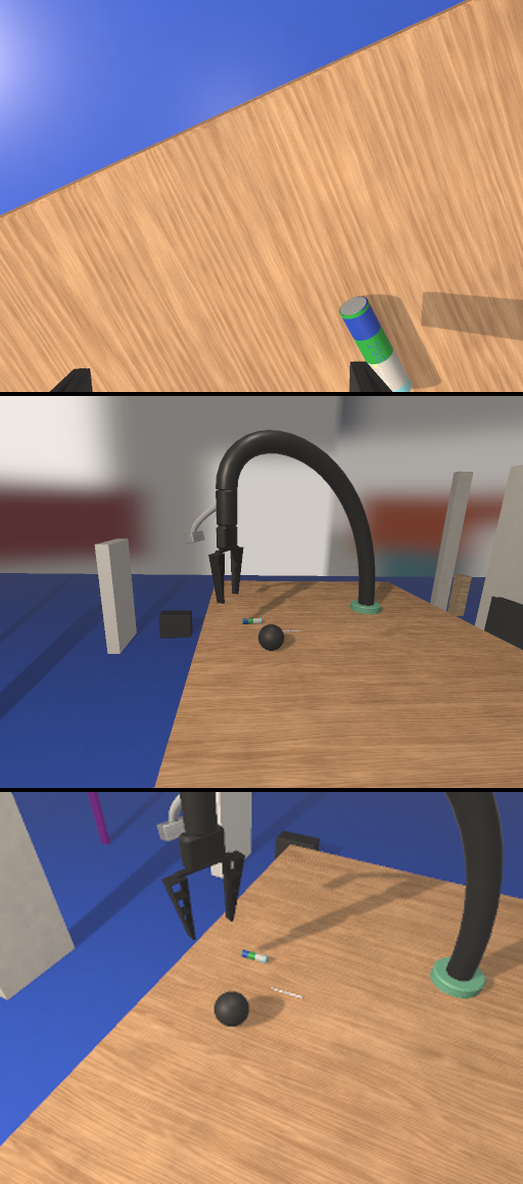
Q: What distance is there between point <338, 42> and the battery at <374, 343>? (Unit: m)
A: Approx. 0.875 m.
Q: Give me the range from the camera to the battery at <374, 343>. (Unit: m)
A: Approx. 0.217 m.
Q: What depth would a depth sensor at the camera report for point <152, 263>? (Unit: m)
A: Approx. 0.219 m.
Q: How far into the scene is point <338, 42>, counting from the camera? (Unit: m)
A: Approx. 0.996 m.
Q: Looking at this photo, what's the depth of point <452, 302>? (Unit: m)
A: Approx. 0.229 m.
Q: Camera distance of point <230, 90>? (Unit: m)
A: Approx. 1.010 m.
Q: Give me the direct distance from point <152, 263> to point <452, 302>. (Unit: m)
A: Approx. 0.143 m.
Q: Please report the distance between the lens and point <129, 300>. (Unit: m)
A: Approx. 0.222 m.
